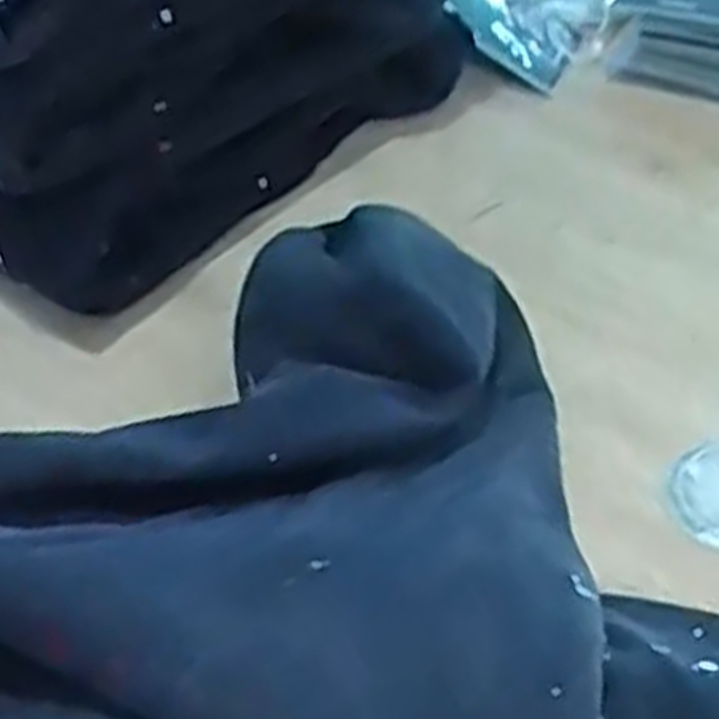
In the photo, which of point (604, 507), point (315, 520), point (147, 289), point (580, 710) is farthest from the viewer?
point (147, 289)

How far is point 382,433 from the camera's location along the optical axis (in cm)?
51.7

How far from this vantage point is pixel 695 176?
0.714m

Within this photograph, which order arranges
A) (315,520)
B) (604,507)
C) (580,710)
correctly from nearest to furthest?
(580,710) < (315,520) < (604,507)

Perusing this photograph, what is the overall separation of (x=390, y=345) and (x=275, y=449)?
92 millimetres

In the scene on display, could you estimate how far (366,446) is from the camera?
511 millimetres

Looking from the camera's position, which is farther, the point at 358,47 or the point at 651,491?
the point at 358,47

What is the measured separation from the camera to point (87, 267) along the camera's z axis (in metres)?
0.630

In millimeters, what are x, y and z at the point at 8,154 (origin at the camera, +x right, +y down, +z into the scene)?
(-160, -93, 579)

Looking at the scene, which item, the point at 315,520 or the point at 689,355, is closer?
the point at 315,520

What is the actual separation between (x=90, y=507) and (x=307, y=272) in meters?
0.166

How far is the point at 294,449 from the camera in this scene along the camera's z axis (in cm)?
49.9

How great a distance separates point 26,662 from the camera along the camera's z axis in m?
0.387

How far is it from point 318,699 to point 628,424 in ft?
0.874

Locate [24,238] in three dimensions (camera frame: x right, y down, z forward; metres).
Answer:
(-0.166, -0.059, 0.625)

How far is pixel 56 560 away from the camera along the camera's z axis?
412mm

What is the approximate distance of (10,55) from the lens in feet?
1.798

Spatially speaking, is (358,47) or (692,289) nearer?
(692,289)

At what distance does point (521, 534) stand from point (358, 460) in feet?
0.273

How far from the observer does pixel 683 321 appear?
619 millimetres

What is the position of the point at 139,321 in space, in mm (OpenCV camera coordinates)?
(-116, -19, 661)

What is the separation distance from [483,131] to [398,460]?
0.331m

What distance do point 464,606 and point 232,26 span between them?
14.18 inches
